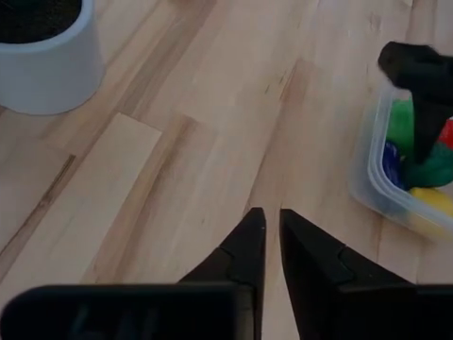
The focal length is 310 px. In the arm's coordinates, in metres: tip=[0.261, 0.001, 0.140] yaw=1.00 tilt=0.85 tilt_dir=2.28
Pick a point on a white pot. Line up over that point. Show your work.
White pot: pixel (40, 76)
Going straight down, the gripper lands at: (198, 278)
Offset right in the image ≈ -0.127 m
Offset up in the image ≈ 0.117 m
Image right, in the arm's axes = (cos(yaw), sin(yaw)) = (cos(1.00), sin(1.00)) = (0.540, 0.841)
Image up, in the arm's axes = (-sin(yaw), cos(yaw)) = (-0.841, 0.540)
Move = offset right * image right + offset up * image up = -0.127 * (0.540, 0.841) + 0.117 * (-0.841, 0.540) = (-0.167, -0.044) m
Goal = tip + move = (0.261, 0.001) + (-0.167, -0.044) = (0.094, -0.043) m
Length of the move = sqrt((-0.167)^2 + (-0.044)^2) = 0.173 m
Lined up before the move (within 0.02 m)? 0.173 >= 0.02, so no
